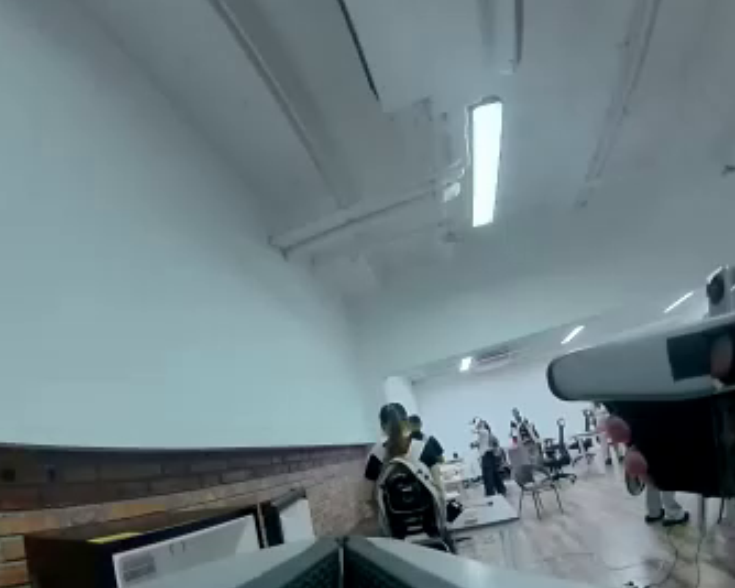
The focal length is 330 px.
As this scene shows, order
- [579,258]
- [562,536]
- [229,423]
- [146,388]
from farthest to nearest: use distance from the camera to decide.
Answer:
[579,258]
[562,536]
[229,423]
[146,388]

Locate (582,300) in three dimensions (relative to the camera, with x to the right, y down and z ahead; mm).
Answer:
(2347, -23, 3414)

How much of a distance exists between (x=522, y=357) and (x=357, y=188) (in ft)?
12.298

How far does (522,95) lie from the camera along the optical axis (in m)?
2.238

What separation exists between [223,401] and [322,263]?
210.7 cm

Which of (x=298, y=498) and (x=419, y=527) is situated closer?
(x=298, y=498)

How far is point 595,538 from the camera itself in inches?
90.71

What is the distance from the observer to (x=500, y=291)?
11.829 ft

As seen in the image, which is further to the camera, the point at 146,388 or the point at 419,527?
the point at 419,527

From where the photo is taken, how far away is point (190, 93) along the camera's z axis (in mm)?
1521

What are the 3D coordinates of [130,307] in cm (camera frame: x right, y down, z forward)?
(-70.0, 0.7, 86.7)

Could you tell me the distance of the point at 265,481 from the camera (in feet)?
4.563

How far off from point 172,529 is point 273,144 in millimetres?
2057

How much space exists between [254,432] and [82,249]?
0.937m

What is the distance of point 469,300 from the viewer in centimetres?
364.7

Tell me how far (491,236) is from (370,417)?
7.953 ft

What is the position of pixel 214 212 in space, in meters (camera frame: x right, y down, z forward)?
(-0.743, -0.429, 1.591)

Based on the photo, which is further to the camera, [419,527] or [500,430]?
[500,430]

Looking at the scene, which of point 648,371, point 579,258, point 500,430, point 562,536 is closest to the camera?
point 648,371

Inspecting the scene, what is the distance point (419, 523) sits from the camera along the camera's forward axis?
150.1 centimetres

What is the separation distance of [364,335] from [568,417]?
3.502 m

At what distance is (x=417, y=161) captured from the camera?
2.608 metres

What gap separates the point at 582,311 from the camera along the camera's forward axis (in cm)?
338.6
